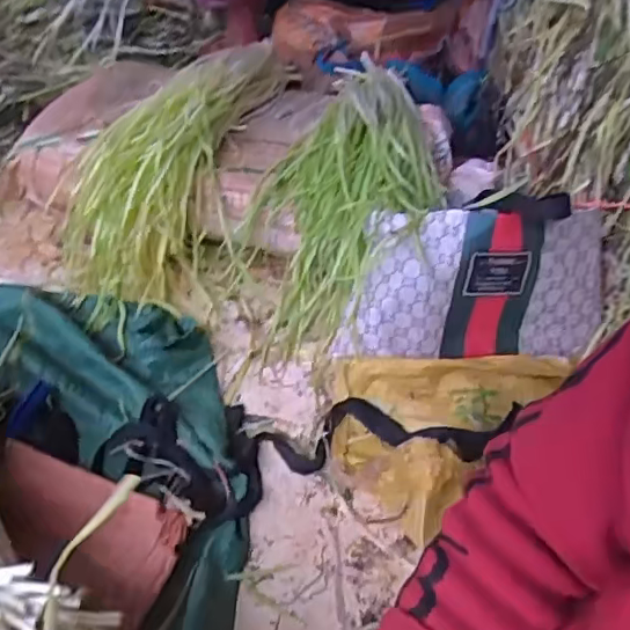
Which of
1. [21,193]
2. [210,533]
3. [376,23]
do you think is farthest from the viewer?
[376,23]

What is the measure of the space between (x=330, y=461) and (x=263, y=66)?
0.80m

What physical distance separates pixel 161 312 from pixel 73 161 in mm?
311

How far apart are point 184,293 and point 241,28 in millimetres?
944

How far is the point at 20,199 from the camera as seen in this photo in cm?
115.9

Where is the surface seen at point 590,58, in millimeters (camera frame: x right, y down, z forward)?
(353, -329, 844)

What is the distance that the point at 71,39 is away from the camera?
1.56m

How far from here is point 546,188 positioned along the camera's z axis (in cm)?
90.6

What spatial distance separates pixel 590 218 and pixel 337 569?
529 mm

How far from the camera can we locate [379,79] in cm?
115.7

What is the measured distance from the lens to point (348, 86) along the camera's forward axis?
1.16 m

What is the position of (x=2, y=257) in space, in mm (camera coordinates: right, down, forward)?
(-512, -94, 1078)

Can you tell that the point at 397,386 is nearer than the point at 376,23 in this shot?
Yes

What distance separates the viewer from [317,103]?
3.985ft

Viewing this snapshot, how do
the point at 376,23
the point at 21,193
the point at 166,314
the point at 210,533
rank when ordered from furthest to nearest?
the point at 376,23, the point at 21,193, the point at 166,314, the point at 210,533

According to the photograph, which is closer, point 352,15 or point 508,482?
point 508,482

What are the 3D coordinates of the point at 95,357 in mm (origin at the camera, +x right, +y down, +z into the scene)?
(-297, 57, 890)

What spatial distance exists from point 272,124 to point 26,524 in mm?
746

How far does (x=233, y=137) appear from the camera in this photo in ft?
3.58

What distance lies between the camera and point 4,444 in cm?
77.2

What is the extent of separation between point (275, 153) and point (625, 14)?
0.53 m

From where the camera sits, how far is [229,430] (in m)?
0.81

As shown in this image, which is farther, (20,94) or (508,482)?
(20,94)
